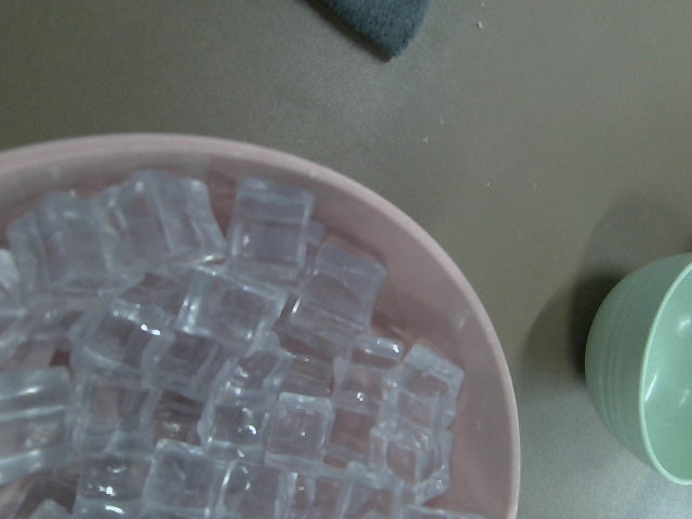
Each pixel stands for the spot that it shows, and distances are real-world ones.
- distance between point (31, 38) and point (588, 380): 0.318 m
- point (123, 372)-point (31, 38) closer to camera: point (123, 372)
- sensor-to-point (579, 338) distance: 0.316 m
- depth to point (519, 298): 0.290 m
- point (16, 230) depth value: 0.122 m
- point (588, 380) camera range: 0.296 m
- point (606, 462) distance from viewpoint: 0.340 m
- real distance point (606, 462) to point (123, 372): 0.327 m
